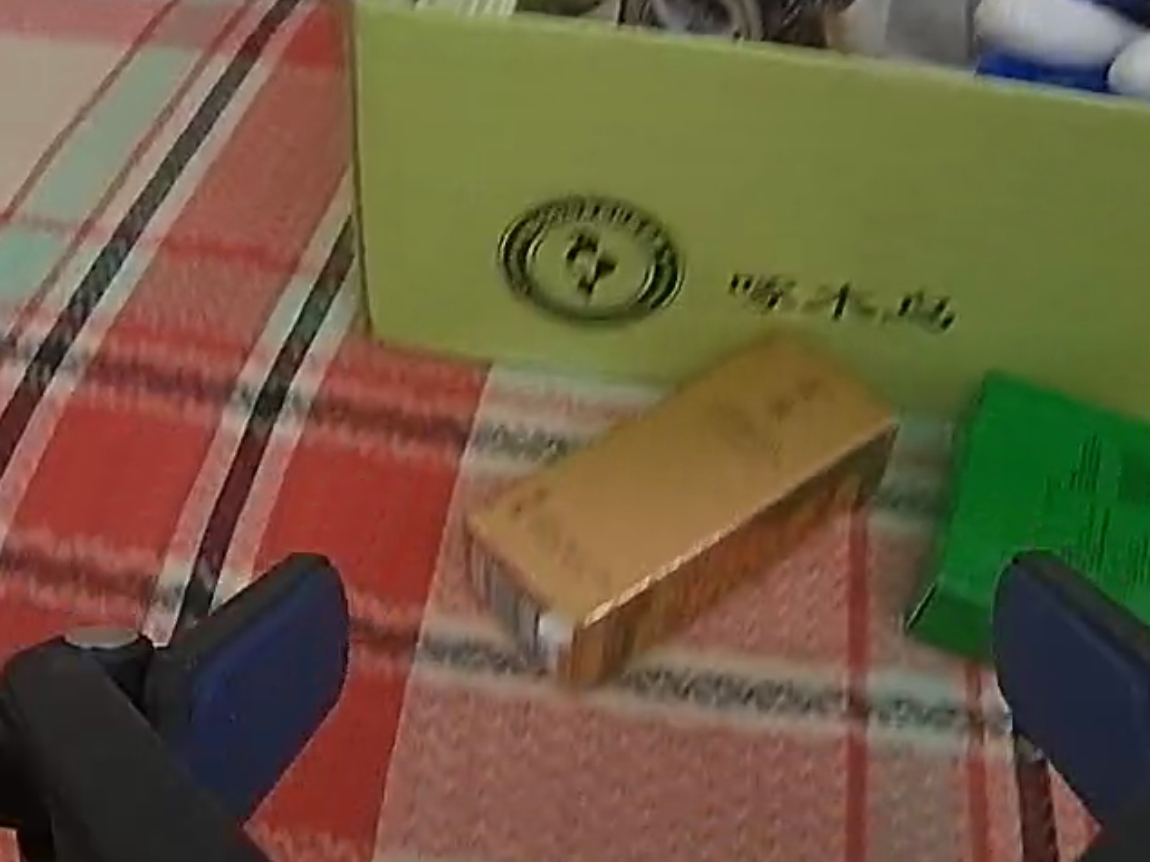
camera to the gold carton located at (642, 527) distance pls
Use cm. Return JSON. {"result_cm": 22.7}
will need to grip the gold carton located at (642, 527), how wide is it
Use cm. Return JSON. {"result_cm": 3.5}
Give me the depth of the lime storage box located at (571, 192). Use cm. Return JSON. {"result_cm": 24.9}
